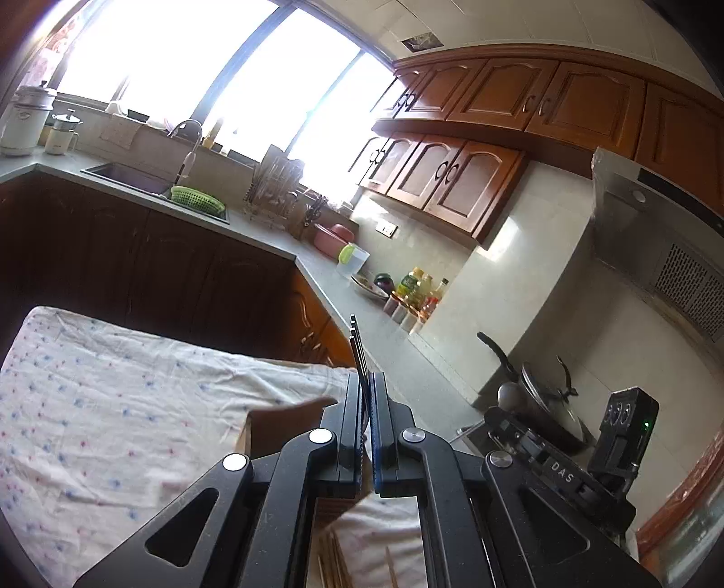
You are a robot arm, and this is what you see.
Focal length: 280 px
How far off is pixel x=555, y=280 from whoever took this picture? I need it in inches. 31.1 inches
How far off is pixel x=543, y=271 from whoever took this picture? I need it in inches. 32.8 inches
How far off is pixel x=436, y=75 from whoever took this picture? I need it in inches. 48.2 inches
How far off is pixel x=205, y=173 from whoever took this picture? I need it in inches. 49.7 inches
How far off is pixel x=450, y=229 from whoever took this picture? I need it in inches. 49.4 inches
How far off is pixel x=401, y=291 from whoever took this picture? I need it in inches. 58.6 inches
